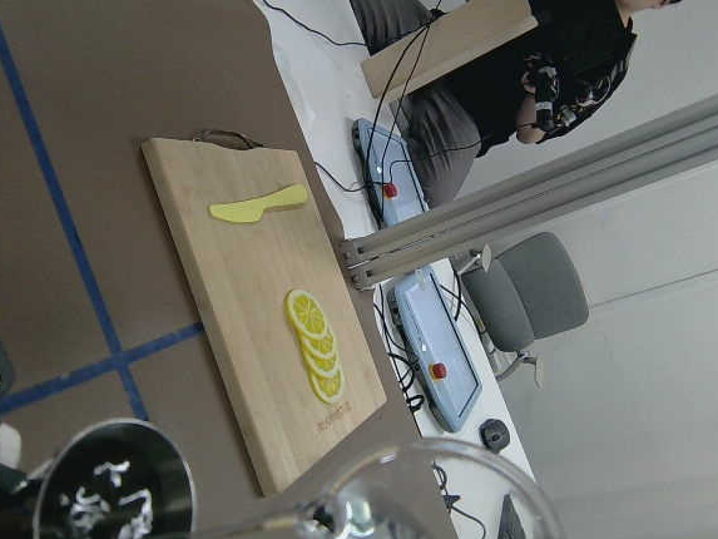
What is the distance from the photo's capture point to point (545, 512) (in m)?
0.277

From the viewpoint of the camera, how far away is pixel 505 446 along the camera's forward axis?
1.266m

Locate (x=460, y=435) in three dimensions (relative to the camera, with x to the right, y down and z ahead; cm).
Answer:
(20.3, 33.1, 115.7)

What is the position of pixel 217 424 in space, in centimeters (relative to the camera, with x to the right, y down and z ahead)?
(-11.9, 13.0, 49.3)

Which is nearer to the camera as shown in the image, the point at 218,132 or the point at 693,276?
the point at 218,132

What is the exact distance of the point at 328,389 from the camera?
610 mm

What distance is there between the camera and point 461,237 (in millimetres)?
688

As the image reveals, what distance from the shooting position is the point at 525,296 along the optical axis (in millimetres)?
2394

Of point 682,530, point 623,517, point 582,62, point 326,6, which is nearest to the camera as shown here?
point 582,62

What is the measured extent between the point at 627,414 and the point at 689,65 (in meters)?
1.466

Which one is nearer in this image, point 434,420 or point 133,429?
point 133,429

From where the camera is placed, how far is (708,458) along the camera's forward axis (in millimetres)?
2414

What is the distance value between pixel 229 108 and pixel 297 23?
57.3cm

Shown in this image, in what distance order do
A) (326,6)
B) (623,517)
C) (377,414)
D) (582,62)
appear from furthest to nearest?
(623,517) > (326,6) > (582,62) > (377,414)

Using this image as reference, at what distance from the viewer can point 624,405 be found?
252.2cm

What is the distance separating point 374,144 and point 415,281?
296 mm

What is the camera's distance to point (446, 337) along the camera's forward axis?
46.74 inches

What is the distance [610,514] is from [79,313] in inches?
107.69

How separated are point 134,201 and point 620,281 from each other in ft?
7.648

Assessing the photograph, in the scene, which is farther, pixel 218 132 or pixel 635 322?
pixel 635 322

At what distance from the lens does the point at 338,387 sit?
0.624 m

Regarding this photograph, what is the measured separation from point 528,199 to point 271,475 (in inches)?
15.65

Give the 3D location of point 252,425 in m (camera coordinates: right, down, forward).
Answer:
(-0.092, 0.135, 0.506)
